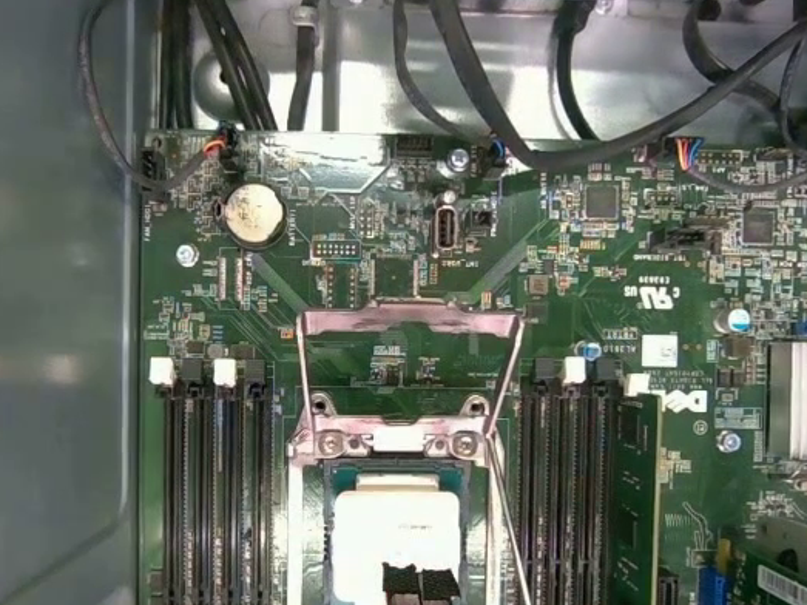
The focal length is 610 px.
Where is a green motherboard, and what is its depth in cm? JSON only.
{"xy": [401, 287], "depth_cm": 21.8}
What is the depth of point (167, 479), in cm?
21.2
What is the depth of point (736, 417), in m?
0.223
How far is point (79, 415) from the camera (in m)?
0.177
